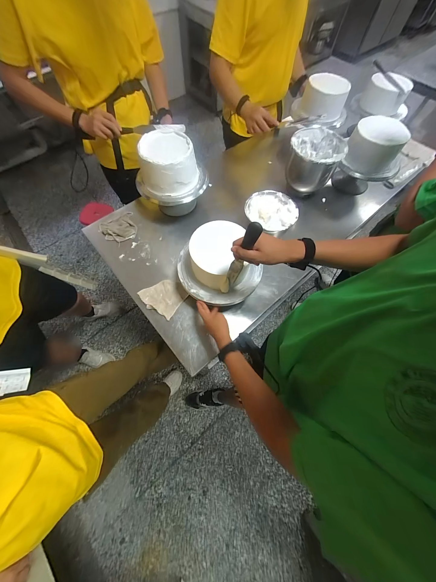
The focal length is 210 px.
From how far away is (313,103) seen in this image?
41.21 inches

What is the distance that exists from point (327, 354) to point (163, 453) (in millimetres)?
1314

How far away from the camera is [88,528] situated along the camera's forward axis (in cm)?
107.0

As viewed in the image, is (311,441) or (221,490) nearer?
(311,441)

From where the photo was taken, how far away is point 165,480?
1158 mm

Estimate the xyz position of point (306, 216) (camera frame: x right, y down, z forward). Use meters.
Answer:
(0.415, -0.348, 0.974)

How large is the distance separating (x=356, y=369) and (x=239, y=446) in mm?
1242

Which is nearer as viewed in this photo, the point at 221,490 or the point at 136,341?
the point at 221,490

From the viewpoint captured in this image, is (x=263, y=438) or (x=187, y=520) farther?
(x=187, y=520)

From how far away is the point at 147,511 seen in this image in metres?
1.100

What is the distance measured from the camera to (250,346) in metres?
0.530

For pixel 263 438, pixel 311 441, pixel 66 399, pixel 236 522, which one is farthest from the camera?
pixel 236 522

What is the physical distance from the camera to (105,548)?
1.031 metres

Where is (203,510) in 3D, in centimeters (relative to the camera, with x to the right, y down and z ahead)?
(-7.6, 115.8, 109.2)

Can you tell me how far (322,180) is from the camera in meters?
0.890

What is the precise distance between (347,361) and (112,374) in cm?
76.4

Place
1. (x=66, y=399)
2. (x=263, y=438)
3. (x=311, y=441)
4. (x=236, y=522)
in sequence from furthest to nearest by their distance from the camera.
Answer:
(x=236, y=522) → (x=66, y=399) → (x=263, y=438) → (x=311, y=441)

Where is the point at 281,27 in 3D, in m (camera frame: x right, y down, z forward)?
(0.275, -1.134, 0.891)

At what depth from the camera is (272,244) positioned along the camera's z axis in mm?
448

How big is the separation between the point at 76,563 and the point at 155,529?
0.433 m

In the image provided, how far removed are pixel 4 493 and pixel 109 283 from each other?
130.3 centimetres

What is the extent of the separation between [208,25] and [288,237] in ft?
7.095

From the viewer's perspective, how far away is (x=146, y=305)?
2.437ft
